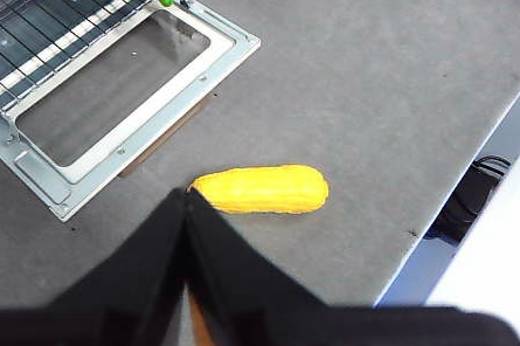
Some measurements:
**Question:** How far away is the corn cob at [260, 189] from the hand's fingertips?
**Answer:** 383 mm

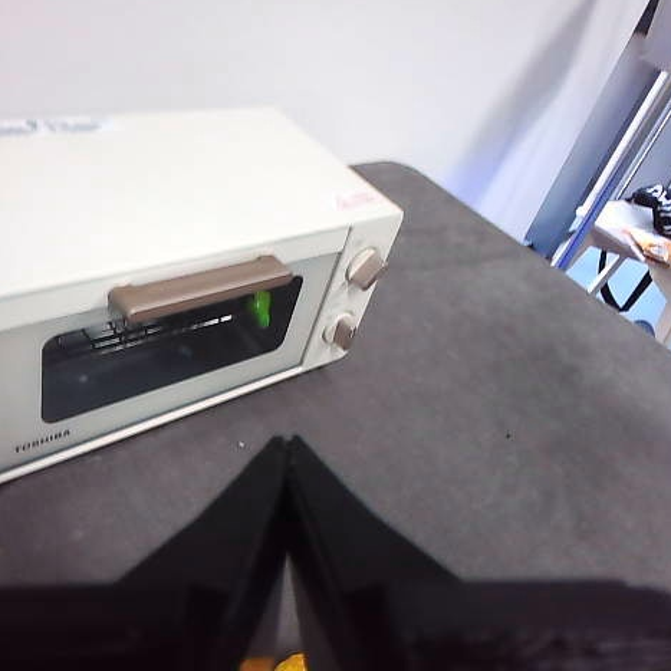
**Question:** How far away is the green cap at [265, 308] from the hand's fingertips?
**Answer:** 438 mm

